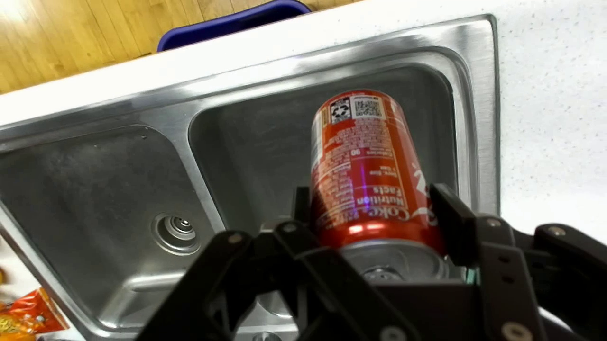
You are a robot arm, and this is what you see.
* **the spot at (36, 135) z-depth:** 0.52 metres
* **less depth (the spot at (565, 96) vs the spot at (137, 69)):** the spot at (565, 96)
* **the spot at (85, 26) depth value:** 1.42 metres
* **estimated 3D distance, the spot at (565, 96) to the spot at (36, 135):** 0.70 metres
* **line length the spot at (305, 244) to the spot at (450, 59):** 0.34 metres
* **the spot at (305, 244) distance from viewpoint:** 0.11 metres
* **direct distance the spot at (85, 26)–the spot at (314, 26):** 1.45 metres
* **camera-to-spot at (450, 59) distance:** 0.37 metres
